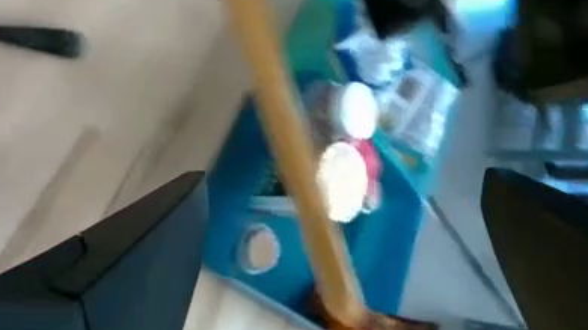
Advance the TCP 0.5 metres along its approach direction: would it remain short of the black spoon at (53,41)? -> no
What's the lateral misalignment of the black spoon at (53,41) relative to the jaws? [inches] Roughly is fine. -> Close to 7 inches left.
